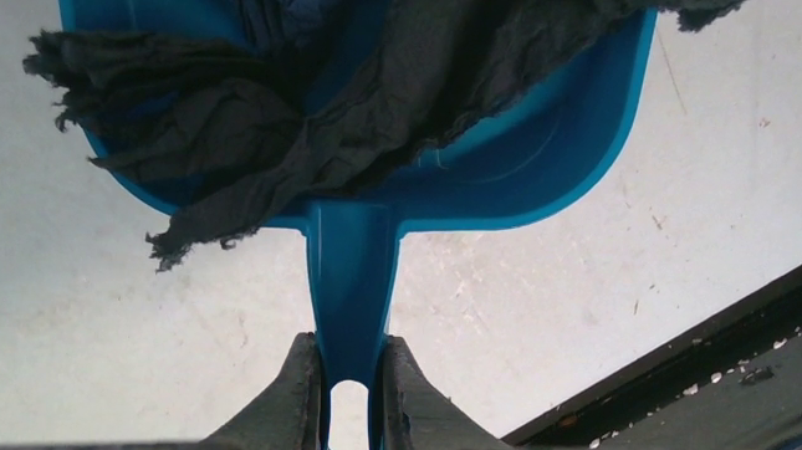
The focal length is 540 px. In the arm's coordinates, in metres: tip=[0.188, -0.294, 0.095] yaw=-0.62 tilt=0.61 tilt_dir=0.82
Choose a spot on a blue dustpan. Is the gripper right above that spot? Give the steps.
Blue dustpan: pixel (530, 158)
Spot straight below the gripper: (346, 272)
Gap right in the image ~ 0.039 m
Gap up in the image ~ 0.052 m
Image right, in the arm's axes = (cos(yaw), sin(yaw)) = (cos(-0.62), sin(-0.62)) = (0.814, -0.581)
Image up, in the arm's axes = (-sin(yaw), cos(yaw)) = (0.581, 0.814)
Move = gap right * image right + gap up * image up = 0.039 * (0.814, -0.581) + 0.052 * (0.581, 0.814) = (0.062, 0.020) m
Goal = tip + move = (0.188, -0.294) + (0.062, 0.020) = (0.250, -0.274) m
Length of the move = sqrt(0.062**2 + 0.020**2) = 0.065 m
Lined up (within 0.02 m)? 0.065 >= 0.02, so no
